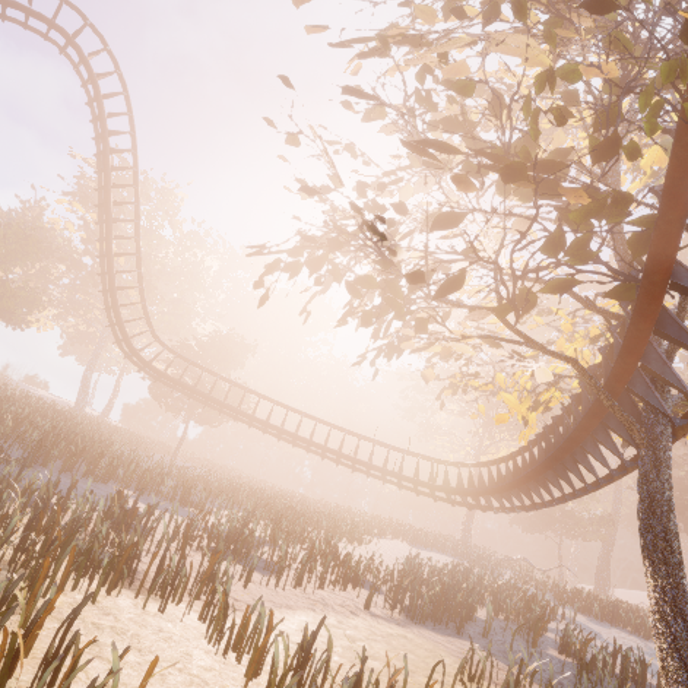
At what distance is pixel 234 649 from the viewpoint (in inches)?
324

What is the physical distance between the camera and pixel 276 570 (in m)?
14.4

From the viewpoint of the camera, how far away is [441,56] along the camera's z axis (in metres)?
6.72

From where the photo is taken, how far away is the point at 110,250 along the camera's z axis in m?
24.9

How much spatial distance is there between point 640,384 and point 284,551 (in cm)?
1065

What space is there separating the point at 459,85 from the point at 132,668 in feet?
31.7

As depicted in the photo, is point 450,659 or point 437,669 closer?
point 437,669

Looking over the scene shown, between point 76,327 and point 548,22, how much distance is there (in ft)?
191

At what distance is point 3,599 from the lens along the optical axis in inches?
229

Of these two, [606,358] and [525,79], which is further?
[525,79]

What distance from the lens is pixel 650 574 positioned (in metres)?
7.24

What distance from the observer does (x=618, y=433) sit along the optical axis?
9764mm

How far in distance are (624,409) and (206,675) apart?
29.1ft

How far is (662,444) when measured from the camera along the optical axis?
789 cm

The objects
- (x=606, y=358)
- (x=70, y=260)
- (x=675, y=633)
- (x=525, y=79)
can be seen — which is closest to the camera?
(x=675, y=633)

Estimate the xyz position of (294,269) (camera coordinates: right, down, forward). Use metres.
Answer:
(-1.03, -1.57, 10.10)

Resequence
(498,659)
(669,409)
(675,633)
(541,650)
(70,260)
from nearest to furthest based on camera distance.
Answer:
(675,633) < (669,409) < (498,659) < (541,650) < (70,260)

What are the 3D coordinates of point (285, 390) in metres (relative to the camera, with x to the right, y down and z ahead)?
(-8.48, 7.02, 69.46)

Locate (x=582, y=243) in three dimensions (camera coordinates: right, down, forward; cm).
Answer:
(345, -145, 665)

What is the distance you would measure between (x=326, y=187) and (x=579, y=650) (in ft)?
51.6

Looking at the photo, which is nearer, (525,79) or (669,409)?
(669,409)

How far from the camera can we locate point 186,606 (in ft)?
29.0

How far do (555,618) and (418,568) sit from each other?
347 inches
